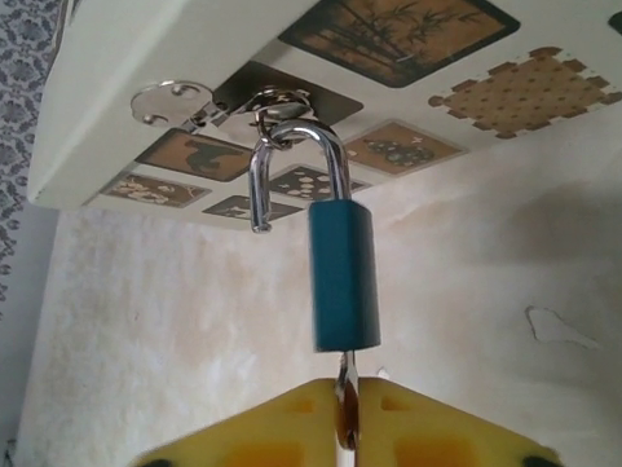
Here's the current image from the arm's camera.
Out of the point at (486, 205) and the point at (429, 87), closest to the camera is the point at (429, 87).
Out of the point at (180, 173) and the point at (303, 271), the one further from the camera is the point at (303, 271).
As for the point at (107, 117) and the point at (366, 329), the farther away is the point at (107, 117).
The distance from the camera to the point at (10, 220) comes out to 69.4 centimetres.
